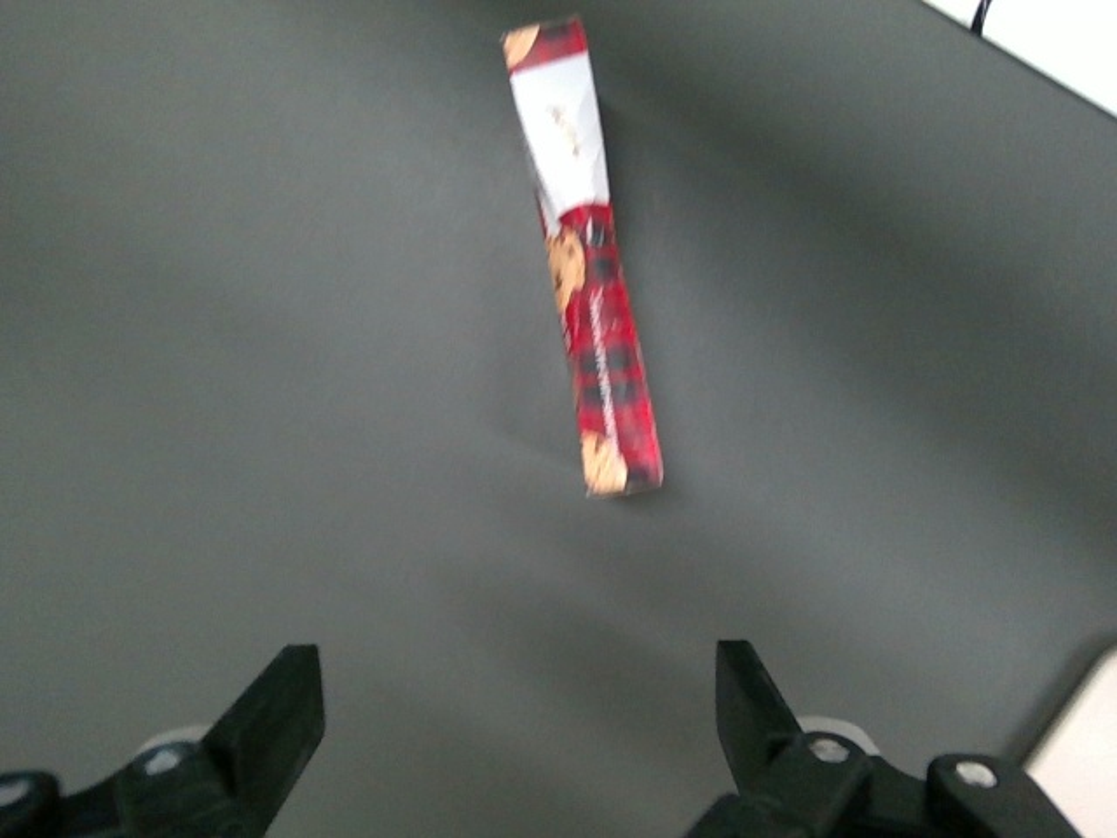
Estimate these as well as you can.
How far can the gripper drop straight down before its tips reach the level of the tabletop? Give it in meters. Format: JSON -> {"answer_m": 0.272}
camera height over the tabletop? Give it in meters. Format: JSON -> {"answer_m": 0.429}
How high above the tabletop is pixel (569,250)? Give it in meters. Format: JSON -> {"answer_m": 0.082}
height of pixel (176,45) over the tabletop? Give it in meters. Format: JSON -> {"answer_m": 0.000}
